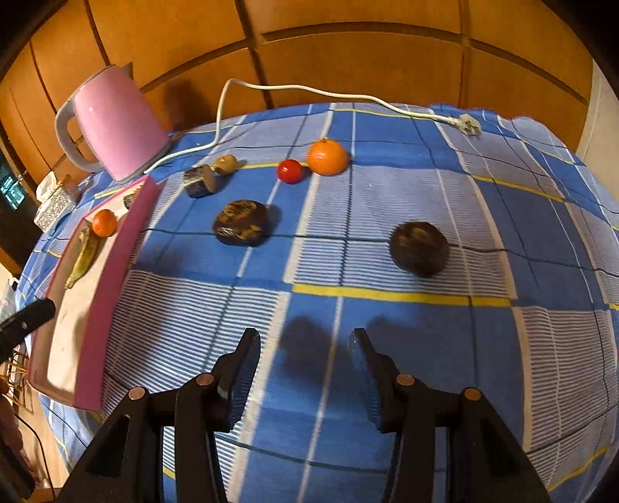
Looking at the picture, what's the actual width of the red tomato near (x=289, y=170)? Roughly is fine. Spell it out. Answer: three centimetres
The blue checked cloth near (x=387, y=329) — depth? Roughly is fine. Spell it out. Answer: fourteen centimetres
